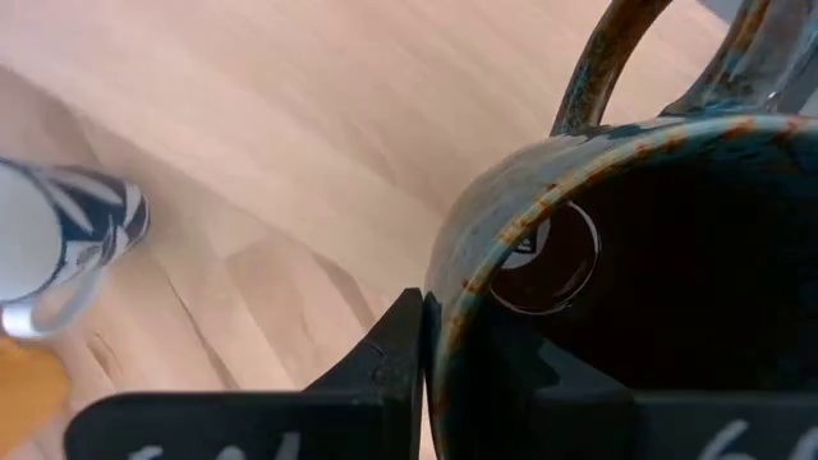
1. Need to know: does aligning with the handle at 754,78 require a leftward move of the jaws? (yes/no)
No.
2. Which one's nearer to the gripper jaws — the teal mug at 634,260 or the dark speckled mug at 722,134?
The dark speckled mug.
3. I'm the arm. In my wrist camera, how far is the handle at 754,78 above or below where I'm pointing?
5.6cm up.
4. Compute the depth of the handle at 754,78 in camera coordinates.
7.8cm.
